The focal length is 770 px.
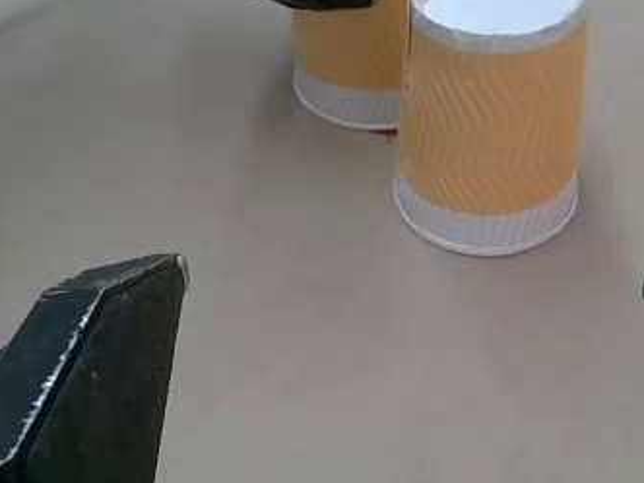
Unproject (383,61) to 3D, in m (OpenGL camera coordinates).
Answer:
(0.023, 0.067, -0.285)

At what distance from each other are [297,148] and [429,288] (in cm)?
8.6

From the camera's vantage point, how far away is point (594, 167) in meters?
0.287

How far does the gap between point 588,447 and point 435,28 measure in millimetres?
129

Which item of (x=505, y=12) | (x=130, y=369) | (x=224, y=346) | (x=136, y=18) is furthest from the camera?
(x=136, y=18)

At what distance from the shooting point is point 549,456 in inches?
8.67

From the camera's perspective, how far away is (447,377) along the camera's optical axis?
9.48 inches

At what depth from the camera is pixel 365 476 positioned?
0.733 feet

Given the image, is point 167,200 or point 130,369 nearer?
point 130,369

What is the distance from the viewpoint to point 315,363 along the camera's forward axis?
0.249 meters

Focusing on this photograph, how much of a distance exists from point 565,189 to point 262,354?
11.5 cm

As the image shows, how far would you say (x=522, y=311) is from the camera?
0.252 meters

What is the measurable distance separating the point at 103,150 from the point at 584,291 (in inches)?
7.80

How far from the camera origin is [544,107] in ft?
0.737

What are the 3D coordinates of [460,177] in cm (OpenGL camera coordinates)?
(4.4, 2.1, -24.5)

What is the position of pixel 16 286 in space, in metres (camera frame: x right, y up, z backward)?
(-0.110, -0.016, -0.283)

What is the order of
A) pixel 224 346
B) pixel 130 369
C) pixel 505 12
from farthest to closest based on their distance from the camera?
pixel 224 346, pixel 505 12, pixel 130 369

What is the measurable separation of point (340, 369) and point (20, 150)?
0.175 metres

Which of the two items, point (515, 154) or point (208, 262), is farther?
point (208, 262)

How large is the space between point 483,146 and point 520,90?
0.85 inches

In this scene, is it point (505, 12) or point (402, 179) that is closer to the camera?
point (505, 12)

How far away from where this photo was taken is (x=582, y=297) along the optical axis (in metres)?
0.253

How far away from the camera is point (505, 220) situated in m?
0.253
